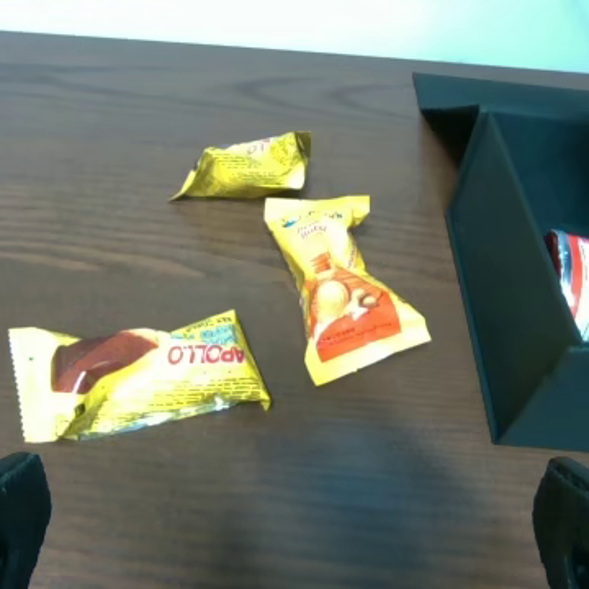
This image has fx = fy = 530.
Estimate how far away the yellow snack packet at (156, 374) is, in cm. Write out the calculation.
True size: about 10.4 cm
Edge pixels: (17, 386), (255, 367)
Size in pixels = sqrt((255 - 17)^2 + (386 - 367)^2) = 239 px
Distance from the camera = focal length * true size / size in pixels = 530 * 10.4 / 239 = 23.1 cm
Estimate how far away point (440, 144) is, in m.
0.45
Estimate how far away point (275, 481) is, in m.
0.23
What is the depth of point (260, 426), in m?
0.25
